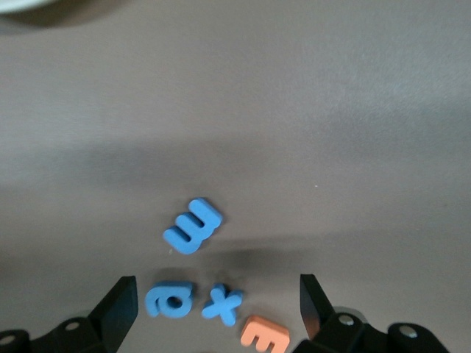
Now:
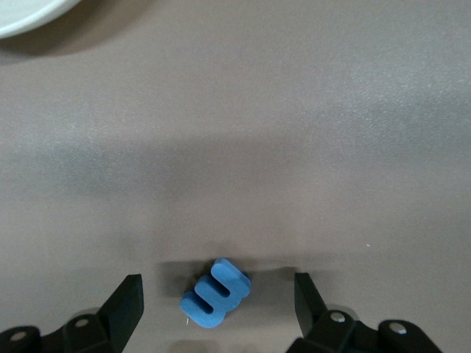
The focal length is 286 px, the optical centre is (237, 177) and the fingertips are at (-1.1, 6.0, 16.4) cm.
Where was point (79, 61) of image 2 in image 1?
[83, 32]
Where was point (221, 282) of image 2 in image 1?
[198, 215]
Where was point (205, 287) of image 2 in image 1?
[185, 220]
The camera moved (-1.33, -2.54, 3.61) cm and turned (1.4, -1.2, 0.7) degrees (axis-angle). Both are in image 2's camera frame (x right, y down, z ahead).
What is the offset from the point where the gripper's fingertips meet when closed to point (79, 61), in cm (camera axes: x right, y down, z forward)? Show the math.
Match in image 1: (83, 32)
Lens distortion: small
With the camera's turn undone = (83, 32) rotated by (-1.4, 1.2, -0.7) degrees = (91, 44)
Disparity in y = 44 - 61 = -17 px
Pixels from centre = 44 - 177 = -133 px
Depth = (focal length * move down - pixels from centre * move ahead) / disparity = (286 * (-2.54) - (-133) * 3.61) / (-17) = (-726.44 - (-480.13)) / (-17) = -246.31 / (-17) = 14.5 cm
Right of the camera = (x - centre x) * depth / focal length = (79 - 237) * 14.5 / 286 = -8.0 cm
Down from the camera = (y - centre y) * depth / focal length = (61 - 177) * 14.5 / 286 = -5.9 cm
Offset = (right, down, depth) - fingertips = (-8.0, -5.9, 14.5) - (-1.1, 6.0, 16.4) = (-6.9, -11.9, -1.9) cm
Between the fingers? no
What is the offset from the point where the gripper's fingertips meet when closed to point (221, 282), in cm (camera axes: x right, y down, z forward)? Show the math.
Match in image 1: (198, 215)
Lens distortion: small
With the camera's turn undone = (198, 215) rotated by (-1.4, 1.2, -0.7) degrees = (204, 222)
Disparity in y = 222 - 282 = -60 px
Pixels from centre = 222 - 177 = 45 px
Depth = (focal length * move down - pixels from centre * move ahead) / disparity = (286 * (-2.54) - 45 * 3.61) / (-60) = (-726.44 - 162.45) / (-60) = -888.89 / (-60) = 14.8 cm
Right of the camera = (x - centre x) * depth / focal length = (221 - 237) * 14.8 / 286 = -0.8 cm
Down from the camera = (y - centre y) * depth / focal length = (282 - 177) * 14.8 / 286 = 5.4 cm
Offset = (right, down, depth) - fingertips = (-0.8, 5.4, 14.8) - (-1.1, 6.0, 16.4) = (0.3, -0.6, -1.6) cm
Between the fingers? yes
